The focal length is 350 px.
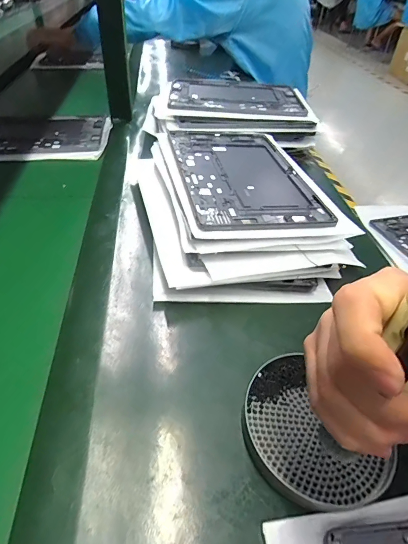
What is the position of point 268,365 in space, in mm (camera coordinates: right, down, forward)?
(57, 82, 319)

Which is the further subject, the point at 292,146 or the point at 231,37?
the point at 231,37

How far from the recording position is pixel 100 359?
0.318 meters

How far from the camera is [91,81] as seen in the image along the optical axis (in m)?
1.023

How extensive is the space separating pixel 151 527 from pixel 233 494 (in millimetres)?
59

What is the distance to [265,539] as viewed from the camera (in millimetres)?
241

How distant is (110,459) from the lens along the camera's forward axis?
26.3 centimetres

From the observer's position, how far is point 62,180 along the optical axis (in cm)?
54.7

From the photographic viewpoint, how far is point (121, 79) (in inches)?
24.81

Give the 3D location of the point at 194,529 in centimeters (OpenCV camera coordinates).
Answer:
(-0.7, 17.0, 24.5)

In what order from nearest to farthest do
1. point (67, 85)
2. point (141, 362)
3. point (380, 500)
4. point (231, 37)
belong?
point (380, 500) → point (141, 362) → point (231, 37) → point (67, 85)

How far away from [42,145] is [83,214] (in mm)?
246

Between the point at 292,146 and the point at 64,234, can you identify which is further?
the point at 292,146

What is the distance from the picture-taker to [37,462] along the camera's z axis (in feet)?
0.849

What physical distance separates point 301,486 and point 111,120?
682 mm

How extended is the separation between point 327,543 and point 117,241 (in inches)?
13.42

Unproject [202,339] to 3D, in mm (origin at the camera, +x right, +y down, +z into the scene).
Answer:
(-2, 65, 350)

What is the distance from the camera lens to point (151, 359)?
328 millimetres

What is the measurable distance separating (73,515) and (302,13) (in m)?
1.177

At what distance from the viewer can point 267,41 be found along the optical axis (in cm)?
94.3

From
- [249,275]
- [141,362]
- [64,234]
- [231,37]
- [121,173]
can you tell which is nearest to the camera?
[141,362]

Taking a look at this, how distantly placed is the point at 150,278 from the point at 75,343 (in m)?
0.102

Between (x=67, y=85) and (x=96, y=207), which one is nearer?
(x=96, y=207)
